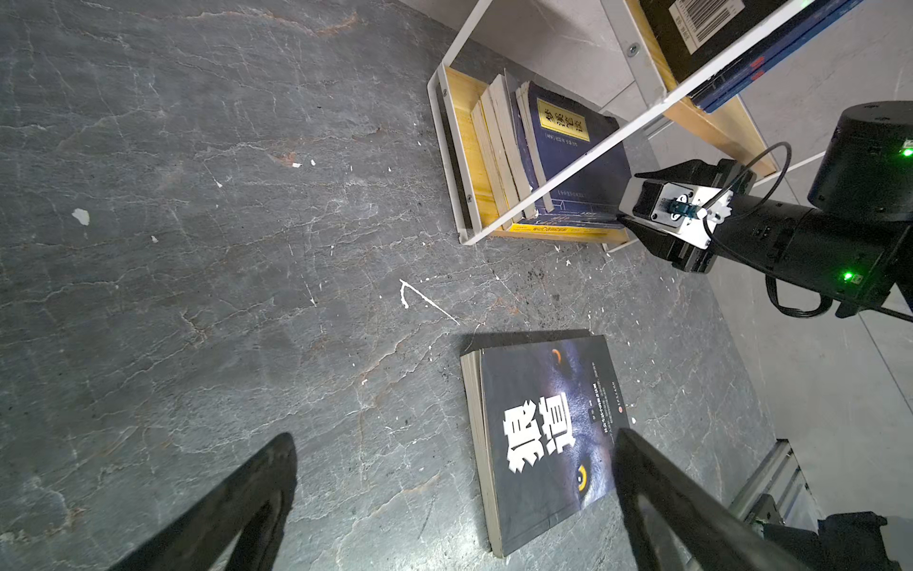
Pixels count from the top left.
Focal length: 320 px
> From the wrist camera's view, if the gripper slides left, is it moving toward or away from the white frame bar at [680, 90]?
away from
> Relative to the darker book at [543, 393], is a leftward gripper move in the camera view a move toward or away from it?
away from
> Suppose I flip the picture like a mirror. Where does the darker book land relative to the white frame bar: right or left?
right
